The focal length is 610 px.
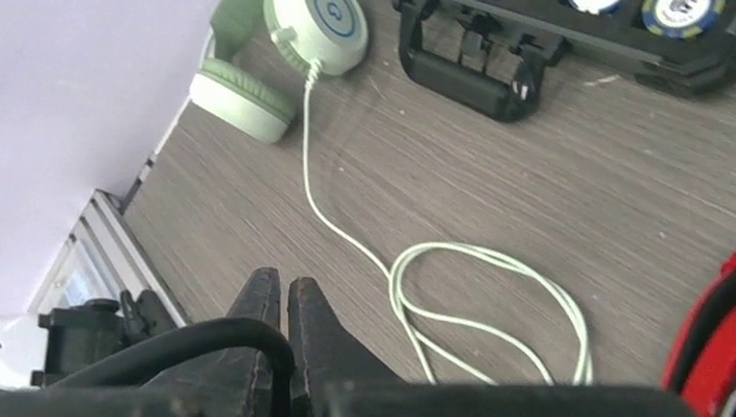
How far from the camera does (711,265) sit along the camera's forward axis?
36.6 centimetres

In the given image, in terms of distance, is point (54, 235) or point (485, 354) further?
point (54, 235)

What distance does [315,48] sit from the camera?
0.508 m

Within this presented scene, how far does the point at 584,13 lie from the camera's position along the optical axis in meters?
0.398

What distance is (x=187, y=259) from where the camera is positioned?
64.0cm

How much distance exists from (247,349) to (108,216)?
73.8 cm

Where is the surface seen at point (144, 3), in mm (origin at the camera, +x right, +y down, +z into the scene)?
(-270, -248, 714)

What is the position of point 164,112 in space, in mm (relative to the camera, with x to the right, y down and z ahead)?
(-276, -130, 804)

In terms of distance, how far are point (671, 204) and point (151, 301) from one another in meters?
0.500

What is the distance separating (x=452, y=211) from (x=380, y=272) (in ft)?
0.248

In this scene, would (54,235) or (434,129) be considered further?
(54,235)

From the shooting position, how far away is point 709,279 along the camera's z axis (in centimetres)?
36.4

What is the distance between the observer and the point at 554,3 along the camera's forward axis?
411mm

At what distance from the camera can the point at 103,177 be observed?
0.794 metres

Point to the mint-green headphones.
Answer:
[284,38]

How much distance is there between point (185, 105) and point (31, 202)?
240mm

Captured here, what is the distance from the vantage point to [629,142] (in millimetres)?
411

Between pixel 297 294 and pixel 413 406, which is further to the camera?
pixel 297 294
